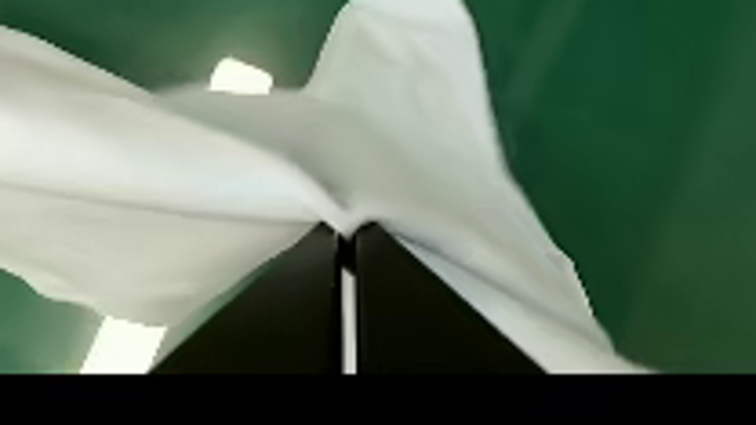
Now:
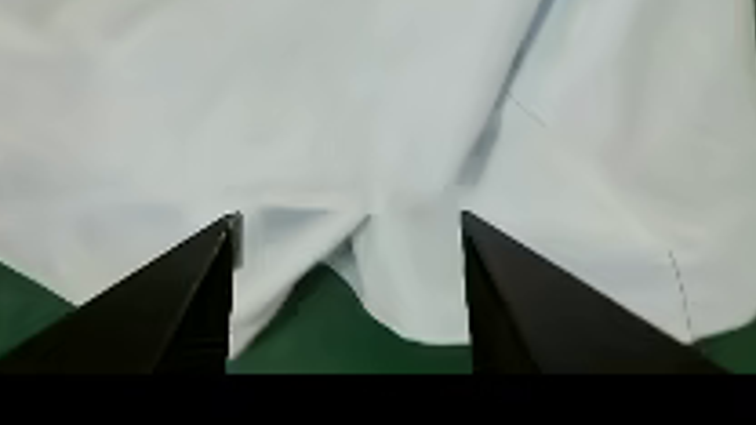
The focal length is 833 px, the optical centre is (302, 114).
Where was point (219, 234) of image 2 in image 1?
on the gripper
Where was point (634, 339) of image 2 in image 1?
on the gripper
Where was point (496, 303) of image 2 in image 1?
on the gripper
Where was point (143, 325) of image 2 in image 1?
on the gripper
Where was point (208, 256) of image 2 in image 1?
on the gripper
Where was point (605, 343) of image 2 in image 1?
on the gripper
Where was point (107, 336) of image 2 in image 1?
on the gripper
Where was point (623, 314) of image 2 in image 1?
on the gripper
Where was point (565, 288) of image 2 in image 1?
on the gripper
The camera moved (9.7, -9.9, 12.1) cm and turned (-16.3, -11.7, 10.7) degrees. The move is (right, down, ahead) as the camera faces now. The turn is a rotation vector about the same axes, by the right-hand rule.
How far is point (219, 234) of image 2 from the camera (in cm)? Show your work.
Match in image 1: it moves with the camera, so can't triangulate
Estimated depth ≈ 15.5 cm
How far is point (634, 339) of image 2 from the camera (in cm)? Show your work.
Match in image 1: it moves with the camera, so can't triangulate
Estimated depth ≈ 11.5 cm
